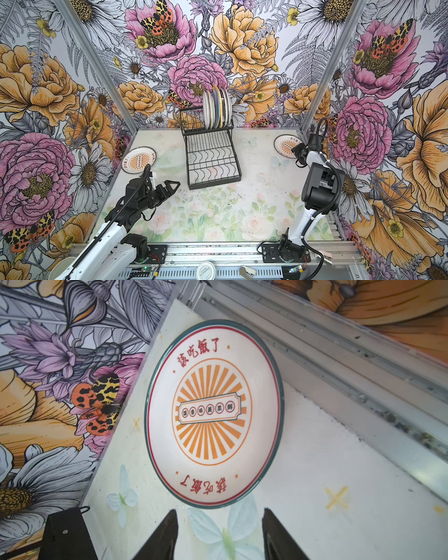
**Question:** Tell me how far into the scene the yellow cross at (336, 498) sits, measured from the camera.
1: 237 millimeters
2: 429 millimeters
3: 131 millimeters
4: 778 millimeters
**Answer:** 3

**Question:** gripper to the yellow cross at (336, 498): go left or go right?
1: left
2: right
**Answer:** 2

